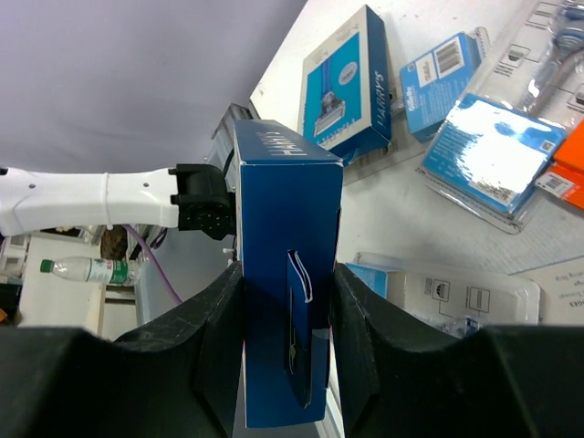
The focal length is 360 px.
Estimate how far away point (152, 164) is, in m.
0.759
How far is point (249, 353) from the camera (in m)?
0.133
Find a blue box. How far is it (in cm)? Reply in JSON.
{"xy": [288, 178], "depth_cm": 11.3}
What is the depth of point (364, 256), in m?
0.396
